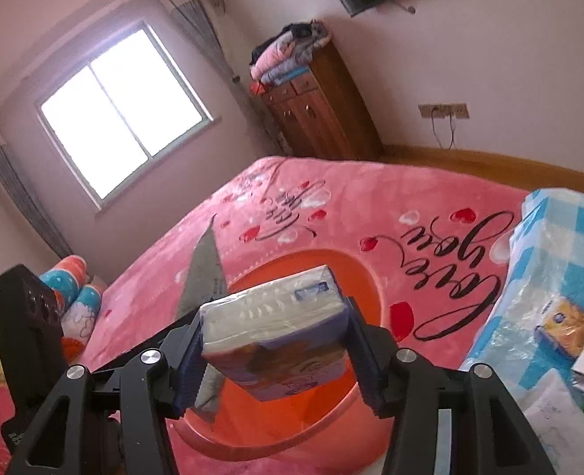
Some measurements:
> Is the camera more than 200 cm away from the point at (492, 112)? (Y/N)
N.
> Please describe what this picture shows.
A black gripper holds a shiny packet over a round orange container on a pink patterned bed, in a room with a bright window and a wooden cabinet.
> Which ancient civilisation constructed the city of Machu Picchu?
The Inca civilisation
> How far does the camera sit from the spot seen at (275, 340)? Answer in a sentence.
The range from the camera to the spot seen at (275, 340) is 8.9 cm.
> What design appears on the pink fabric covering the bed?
The pink fabric is decorated with red hearts and dark, curling script-like lines.
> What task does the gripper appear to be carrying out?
Placing or removing a packet at an orange container
